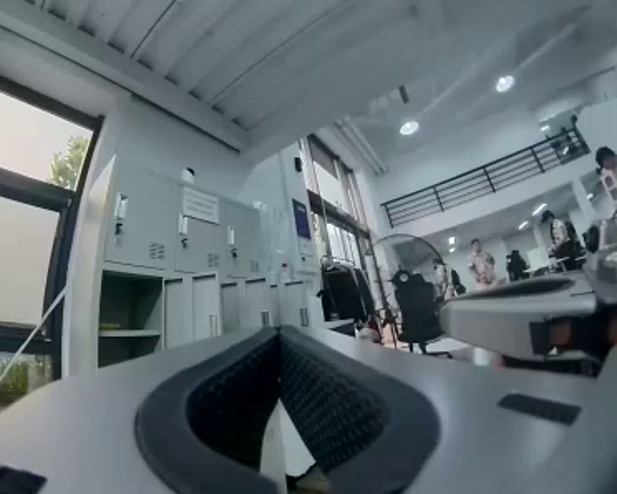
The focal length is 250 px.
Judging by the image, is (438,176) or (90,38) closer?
(90,38)

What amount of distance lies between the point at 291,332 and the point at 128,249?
0.942 meters

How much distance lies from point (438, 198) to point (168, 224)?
653.5cm

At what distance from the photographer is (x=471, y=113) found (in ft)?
16.992

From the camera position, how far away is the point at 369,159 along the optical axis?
256.22 inches

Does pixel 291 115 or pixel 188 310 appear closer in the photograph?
pixel 188 310

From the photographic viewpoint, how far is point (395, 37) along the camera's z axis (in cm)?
143.2

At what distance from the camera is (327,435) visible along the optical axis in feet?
0.267

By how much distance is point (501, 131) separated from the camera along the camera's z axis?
513.4cm

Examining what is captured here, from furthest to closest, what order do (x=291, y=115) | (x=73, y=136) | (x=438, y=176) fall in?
(x=438, y=176)
(x=291, y=115)
(x=73, y=136)

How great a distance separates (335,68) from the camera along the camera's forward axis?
167.8 cm

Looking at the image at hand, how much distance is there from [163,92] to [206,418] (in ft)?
6.724

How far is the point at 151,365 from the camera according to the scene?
7.2 centimetres

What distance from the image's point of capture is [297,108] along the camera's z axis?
6.201 ft

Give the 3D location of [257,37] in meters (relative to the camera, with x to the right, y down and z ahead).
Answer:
(-0.311, -1.407, 1.306)

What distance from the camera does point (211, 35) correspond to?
1.210 m

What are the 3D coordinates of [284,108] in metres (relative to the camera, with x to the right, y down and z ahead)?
(-0.192, -1.206, 1.964)

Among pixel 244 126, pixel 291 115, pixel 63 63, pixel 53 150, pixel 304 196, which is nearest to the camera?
pixel 63 63

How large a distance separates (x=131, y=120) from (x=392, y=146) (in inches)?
245.71

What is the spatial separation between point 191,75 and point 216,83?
0.208 m

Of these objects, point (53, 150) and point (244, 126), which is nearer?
point (53, 150)

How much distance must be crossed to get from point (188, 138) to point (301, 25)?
1.203 metres

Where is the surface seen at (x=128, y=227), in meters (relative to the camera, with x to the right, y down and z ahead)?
(-0.676, -0.055, 0.802)
